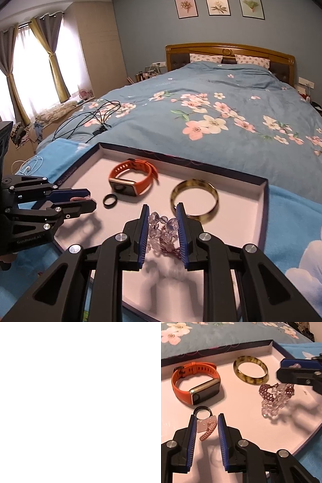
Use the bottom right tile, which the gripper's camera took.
* **farther one between the point at (172,454) and the pink beaded charm seen at (209,429):** pink beaded charm seen at (209,429)
* **farther one between the point at (308,372) and the point at (305,365):** point at (305,365)
* **farther one between the point at (176,456) and the point at (209,335):** point at (209,335)
* **farther one between the point at (189,450) and the point at (211,335):** point at (211,335)
* **Euclidean distance the point at (209,335) to the pink beaded charm seen at (209,429) (cm):** 37
